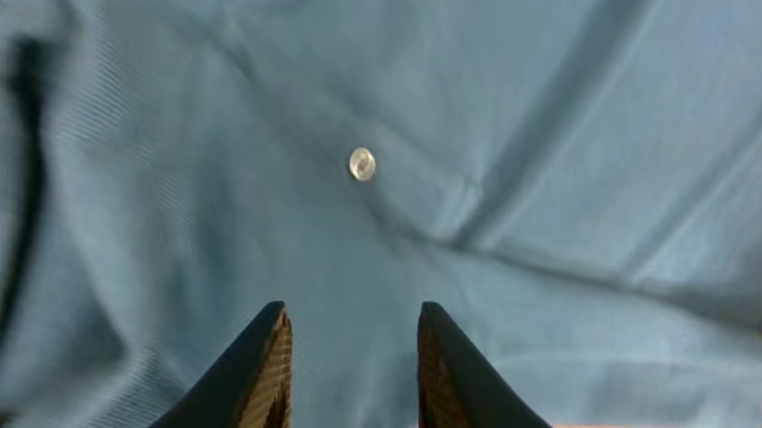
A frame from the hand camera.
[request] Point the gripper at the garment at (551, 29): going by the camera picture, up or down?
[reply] up
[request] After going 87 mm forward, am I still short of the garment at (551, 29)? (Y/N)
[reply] Y
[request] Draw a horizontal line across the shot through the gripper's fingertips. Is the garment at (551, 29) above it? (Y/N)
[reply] Y
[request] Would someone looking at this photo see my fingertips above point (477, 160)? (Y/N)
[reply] N
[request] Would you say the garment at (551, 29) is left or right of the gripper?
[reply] right
